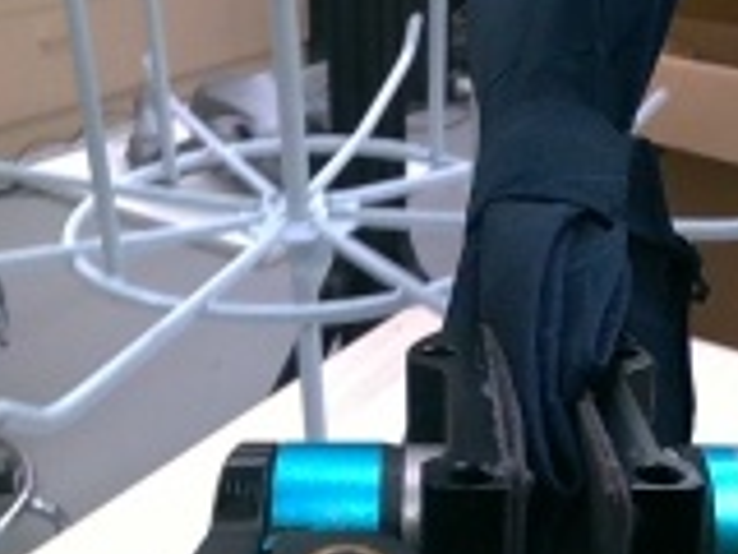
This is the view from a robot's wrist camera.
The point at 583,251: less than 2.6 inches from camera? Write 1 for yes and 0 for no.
0
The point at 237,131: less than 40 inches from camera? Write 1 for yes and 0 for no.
0
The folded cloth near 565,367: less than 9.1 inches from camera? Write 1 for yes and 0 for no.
1
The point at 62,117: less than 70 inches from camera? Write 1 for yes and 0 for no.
0
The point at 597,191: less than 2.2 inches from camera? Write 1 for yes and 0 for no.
0
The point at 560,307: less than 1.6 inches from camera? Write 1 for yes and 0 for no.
0
